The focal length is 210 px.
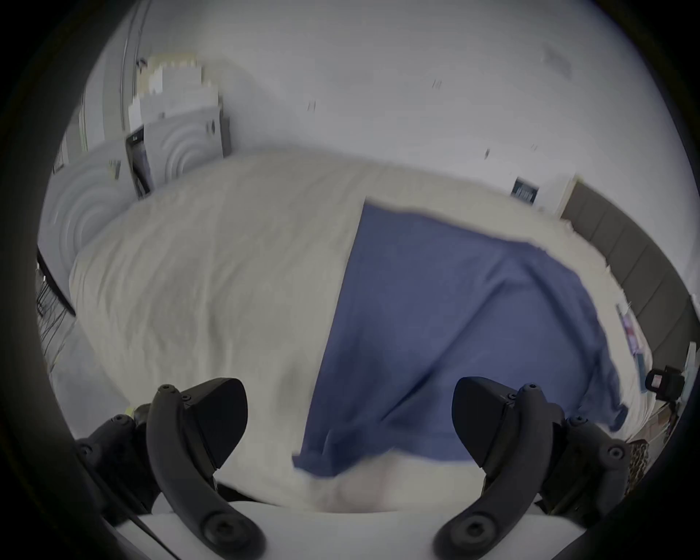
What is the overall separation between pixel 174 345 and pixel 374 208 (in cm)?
45.4

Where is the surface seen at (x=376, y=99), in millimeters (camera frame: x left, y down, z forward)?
(-129, -926, 782)

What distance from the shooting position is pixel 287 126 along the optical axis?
968 mm

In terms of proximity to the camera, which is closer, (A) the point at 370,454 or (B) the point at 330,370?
(A) the point at 370,454

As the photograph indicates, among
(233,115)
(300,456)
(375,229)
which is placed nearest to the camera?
(300,456)

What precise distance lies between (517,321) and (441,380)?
0.587 feet

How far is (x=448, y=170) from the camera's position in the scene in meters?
0.94

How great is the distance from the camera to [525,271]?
335 millimetres

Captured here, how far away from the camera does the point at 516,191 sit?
86.6 centimetres

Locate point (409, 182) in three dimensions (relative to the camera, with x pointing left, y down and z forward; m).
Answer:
(-0.207, -0.345, 0.656)

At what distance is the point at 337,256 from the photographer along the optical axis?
0.33 m

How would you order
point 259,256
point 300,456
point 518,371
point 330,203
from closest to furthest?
point 300,456 < point 518,371 < point 259,256 < point 330,203

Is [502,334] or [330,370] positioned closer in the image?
[330,370]

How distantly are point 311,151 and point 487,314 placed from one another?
1.10 meters

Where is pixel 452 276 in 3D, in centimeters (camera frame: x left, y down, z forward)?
(-16.9, -0.7, 31.5)

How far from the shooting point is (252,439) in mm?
140

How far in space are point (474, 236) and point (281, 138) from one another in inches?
47.48

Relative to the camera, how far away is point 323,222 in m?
0.39

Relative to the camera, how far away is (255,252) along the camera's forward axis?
12.53 inches

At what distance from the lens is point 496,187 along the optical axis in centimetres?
90.1

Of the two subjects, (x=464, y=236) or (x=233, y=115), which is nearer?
(x=464, y=236)

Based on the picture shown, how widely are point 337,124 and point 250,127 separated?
1.966ft

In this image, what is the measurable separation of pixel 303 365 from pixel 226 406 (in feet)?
0.47
